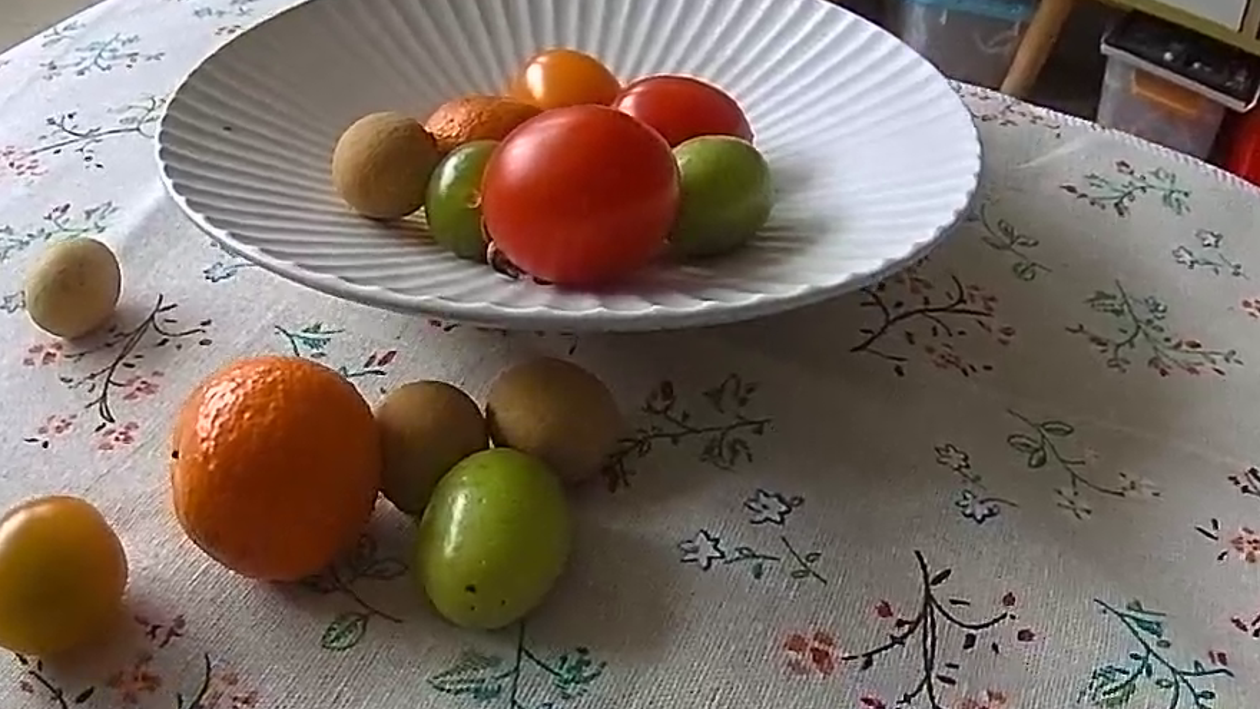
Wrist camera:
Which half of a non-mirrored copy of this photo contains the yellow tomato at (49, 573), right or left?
left
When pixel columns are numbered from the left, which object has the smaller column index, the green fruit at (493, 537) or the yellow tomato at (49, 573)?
the yellow tomato
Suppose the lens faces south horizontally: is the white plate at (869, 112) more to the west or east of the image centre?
west
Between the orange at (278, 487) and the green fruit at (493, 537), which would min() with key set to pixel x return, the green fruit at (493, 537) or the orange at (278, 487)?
the orange
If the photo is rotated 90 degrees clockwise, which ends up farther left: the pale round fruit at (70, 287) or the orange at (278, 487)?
the orange
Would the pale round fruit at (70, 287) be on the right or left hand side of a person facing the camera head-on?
right
